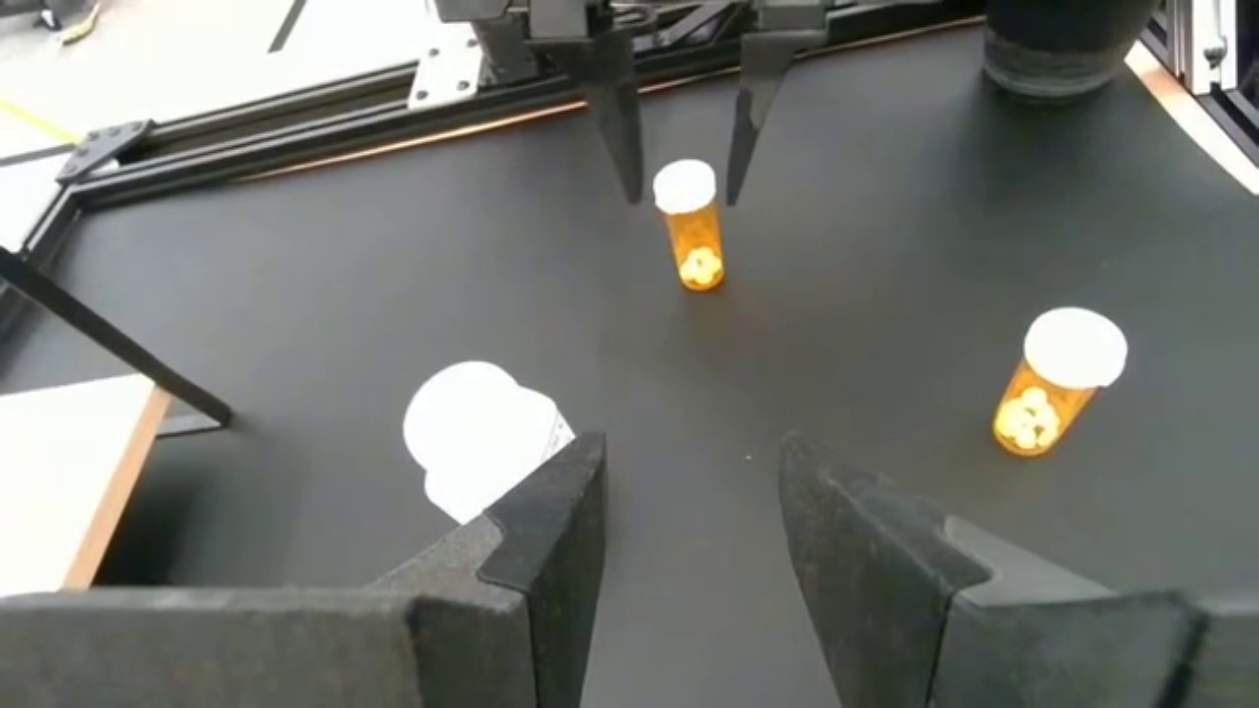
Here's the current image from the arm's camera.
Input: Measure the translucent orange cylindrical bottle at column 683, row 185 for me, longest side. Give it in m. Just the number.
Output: 0.063
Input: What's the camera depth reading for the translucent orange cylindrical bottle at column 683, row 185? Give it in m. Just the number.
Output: 0.274
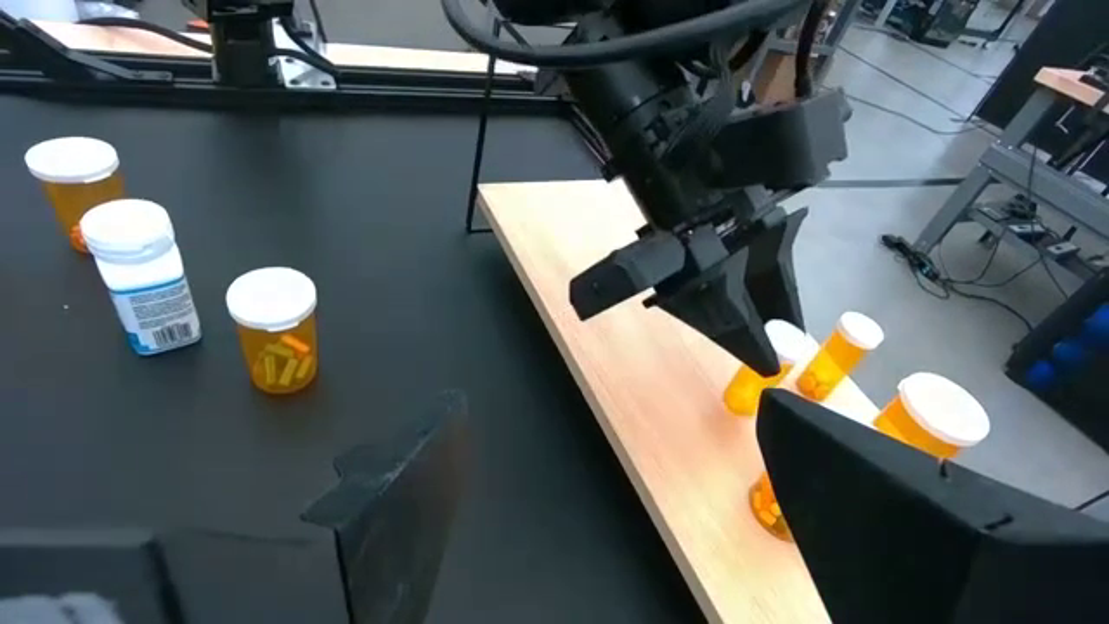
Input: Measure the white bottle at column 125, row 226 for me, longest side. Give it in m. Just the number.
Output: 0.091
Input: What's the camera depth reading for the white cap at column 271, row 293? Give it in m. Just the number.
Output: 0.311
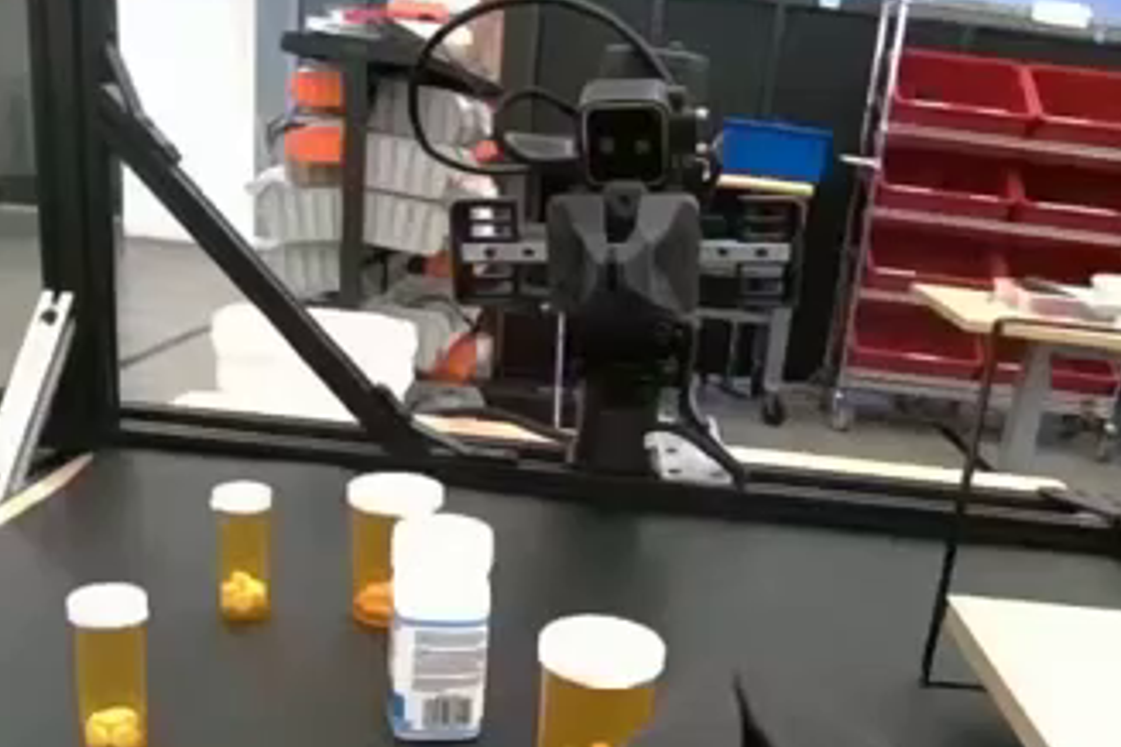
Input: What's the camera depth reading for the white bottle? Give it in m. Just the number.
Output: 0.435
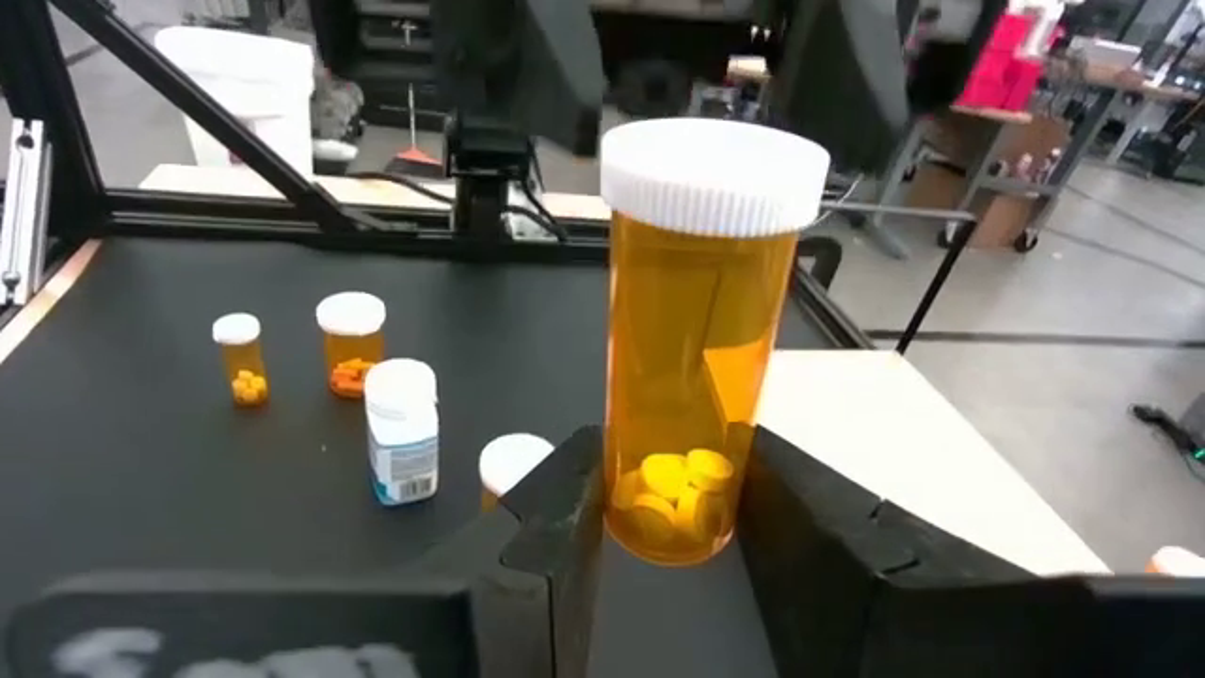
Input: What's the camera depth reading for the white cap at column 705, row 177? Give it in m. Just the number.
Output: 0.064
